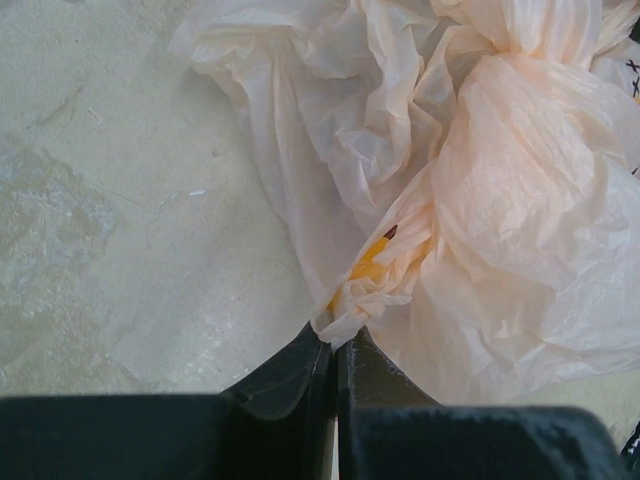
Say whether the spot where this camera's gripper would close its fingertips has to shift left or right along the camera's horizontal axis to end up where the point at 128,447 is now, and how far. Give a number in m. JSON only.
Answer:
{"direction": "left", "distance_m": 0.021}

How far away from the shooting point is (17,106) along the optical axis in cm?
26.6

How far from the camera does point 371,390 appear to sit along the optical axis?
7.7 cm

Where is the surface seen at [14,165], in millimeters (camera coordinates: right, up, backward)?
(-177, 43, -268)

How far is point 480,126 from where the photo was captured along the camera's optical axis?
0.443ft

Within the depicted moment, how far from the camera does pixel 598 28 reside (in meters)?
0.139

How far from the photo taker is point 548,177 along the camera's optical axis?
0.421ft

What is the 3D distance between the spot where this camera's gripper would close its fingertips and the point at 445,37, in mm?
115

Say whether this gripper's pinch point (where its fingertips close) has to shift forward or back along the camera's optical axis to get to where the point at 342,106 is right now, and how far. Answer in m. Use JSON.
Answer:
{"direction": "forward", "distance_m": 0.085}

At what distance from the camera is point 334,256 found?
27.4cm

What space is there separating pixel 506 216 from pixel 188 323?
0.707 ft

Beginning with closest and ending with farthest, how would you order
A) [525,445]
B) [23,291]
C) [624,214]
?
[525,445]
[624,214]
[23,291]

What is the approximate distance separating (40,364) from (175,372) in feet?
0.256

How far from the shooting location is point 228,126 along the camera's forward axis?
10.88 inches

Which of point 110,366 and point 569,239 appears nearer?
point 569,239

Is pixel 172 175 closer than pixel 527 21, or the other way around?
pixel 527 21

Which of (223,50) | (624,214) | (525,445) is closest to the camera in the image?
(525,445)

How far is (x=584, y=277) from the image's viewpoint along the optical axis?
0.126 meters

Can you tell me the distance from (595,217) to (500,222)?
0.096 ft

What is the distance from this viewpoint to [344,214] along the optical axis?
0.264 metres

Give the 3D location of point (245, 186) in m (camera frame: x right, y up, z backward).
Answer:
(-0.046, 0.034, -0.279)

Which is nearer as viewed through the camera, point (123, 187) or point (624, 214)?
point (624, 214)

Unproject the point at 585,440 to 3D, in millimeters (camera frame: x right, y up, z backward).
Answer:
(20, -15, -30)

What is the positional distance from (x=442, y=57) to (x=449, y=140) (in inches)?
1.87

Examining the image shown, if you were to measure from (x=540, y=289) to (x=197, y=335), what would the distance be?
0.715 feet

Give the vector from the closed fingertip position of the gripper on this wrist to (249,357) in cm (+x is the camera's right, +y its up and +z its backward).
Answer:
(-5.3, -5.1, -13.8)

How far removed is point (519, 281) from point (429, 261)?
29 millimetres
